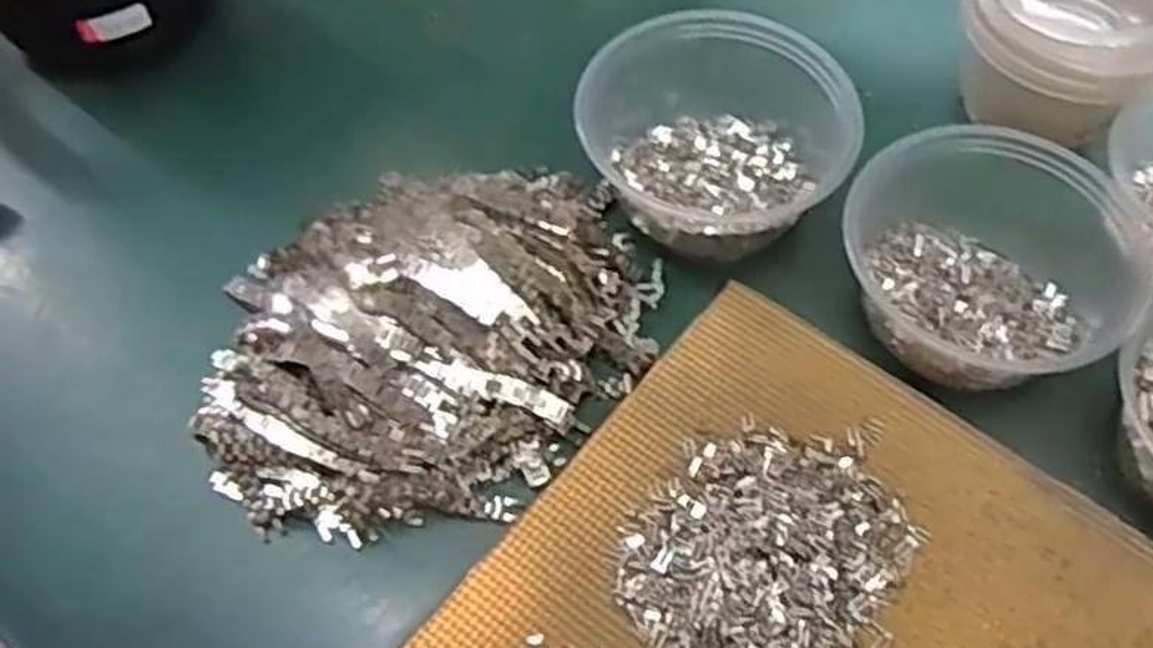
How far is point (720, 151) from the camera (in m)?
0.444
